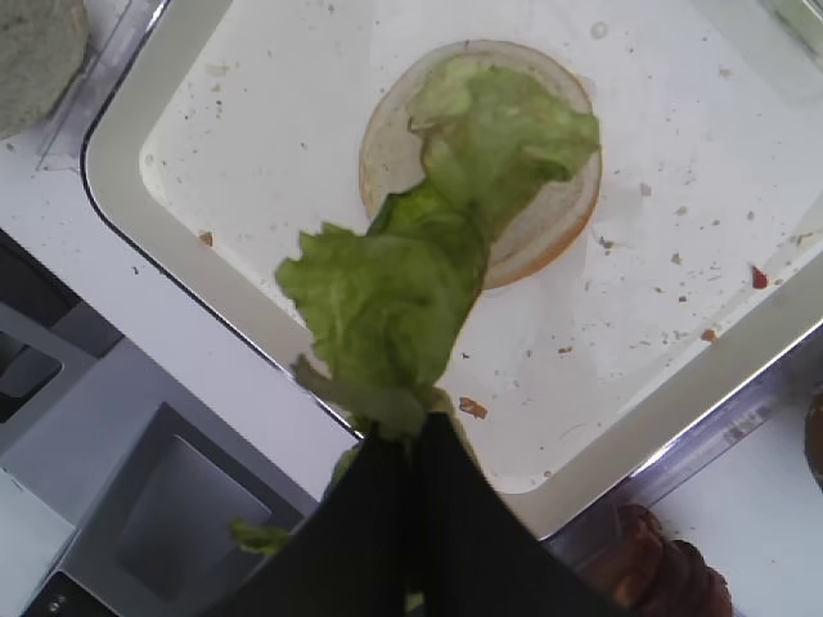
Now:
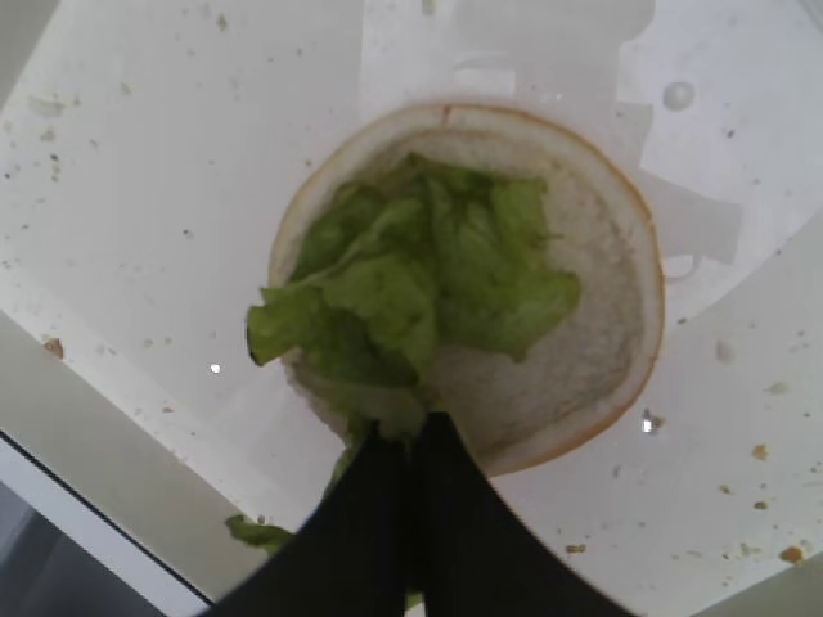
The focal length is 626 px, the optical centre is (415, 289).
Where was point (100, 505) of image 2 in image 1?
[244, 333]
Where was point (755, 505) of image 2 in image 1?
[679, 299]
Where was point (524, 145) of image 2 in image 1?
[512, 58]
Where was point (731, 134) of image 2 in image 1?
[631, 50]
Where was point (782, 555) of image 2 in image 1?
[702, 336]
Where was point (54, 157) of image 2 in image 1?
[219, 102]
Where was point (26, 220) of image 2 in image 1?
[196, 147]
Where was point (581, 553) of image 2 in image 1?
[570, 352]
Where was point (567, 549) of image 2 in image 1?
[559, 351]
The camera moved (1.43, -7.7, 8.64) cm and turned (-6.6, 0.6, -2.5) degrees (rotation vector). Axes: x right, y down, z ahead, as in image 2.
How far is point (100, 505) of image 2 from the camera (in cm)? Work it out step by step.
In image 1: (244, 333)
Lens distortion: small
Without the rotation = (244, 333) rotated by (6.6, -0.6, 2.5) degrees = (237, 253)
Disparity in y = 253 − 505 = -252 px
Pixels from centre = 253 − 289 = -36 px
Depth = (focal length × move down − pixels from centre × move ahead) ÷ disparity = (626 × (-7.7) − (-36) × 8.64) ÷ (-252) = (-4820.2 − (-311.04)) ÷ (-252) = -4509.16 ÷ (-252) = 17.9 cm
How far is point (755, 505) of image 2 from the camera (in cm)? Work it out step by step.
In image 1: (679, 299)
Lens distortion: small
Without the rotation = (679, 299) rotated by (6.6, -0.6, 2.5) degrees = (673, 238)
Disparity in y = 238 − 505 = -267 px
Pixels from centre = 238 − 289 = -51 px
Depth = (focal length × move down − pixels from centre × move ahead) ÷ disparity = (626 × (-7.7) − (-51) × 8.64) ÷ (-267) = (-4820.2 − (-440.64)) ÷ (-267) = -4379.56 ÷ (-267) = 16.4 cm
